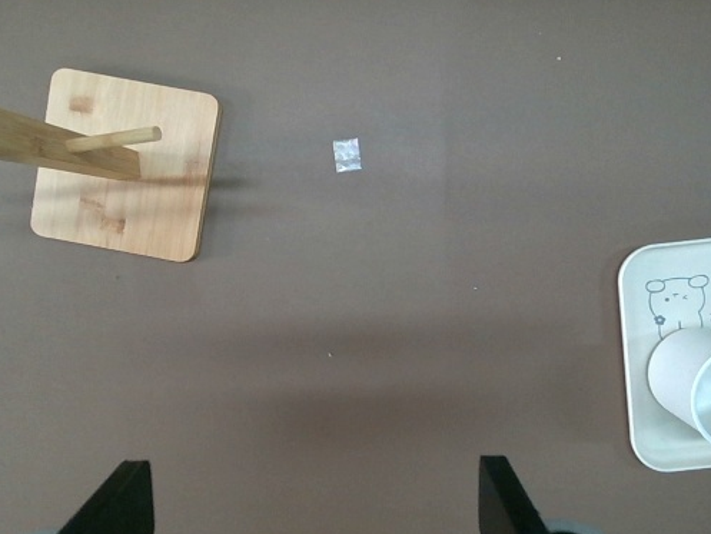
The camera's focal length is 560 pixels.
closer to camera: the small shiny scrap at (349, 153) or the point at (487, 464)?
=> point at (487, 464)
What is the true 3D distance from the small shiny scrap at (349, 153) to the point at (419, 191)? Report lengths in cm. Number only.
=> 7.5
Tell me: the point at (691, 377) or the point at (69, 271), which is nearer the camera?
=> point at (691, 377)
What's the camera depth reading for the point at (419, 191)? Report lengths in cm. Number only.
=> 52.3
